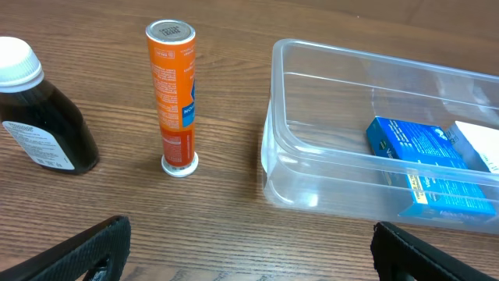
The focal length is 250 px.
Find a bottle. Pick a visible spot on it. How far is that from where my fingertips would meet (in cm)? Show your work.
Where the fingertips would meet: at (248, 231), depth ≈ 9.5 cm
Bottle: at (43, 117), depth ≈ 17.0 cm
Forward = object depth - fingertip depth = 17.0 - 9.5 = 7.5 cm
Right of the fingertips ≈ -14.0 cm
Down from the fingertips ≈ -5.0 cm
Straight-line distance = √(forward² + right² + down²) = √(7.5² + (-14.0)² + (-5.0)²) = 16.7 cm
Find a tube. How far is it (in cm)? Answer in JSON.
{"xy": [175, 94], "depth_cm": 16.3}
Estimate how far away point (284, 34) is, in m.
0.444
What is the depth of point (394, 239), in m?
0.081
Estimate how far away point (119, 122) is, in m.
0.265
